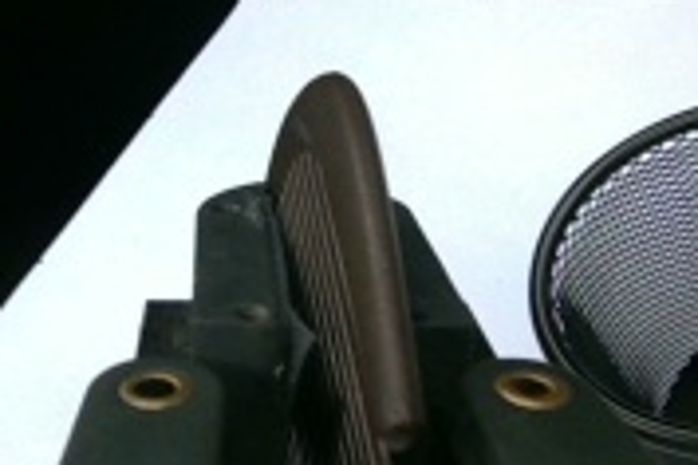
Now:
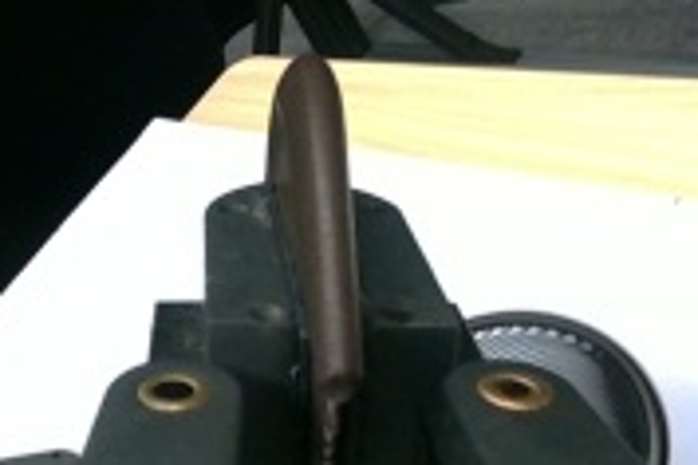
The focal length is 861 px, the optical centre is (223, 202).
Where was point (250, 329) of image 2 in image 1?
on the gripper
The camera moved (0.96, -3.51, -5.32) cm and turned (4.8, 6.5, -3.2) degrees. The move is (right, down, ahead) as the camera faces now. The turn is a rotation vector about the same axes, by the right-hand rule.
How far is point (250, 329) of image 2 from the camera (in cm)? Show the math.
In image 1: it moves with the camera, so can't triangulate
Depth by eye ~ 7.9 cm
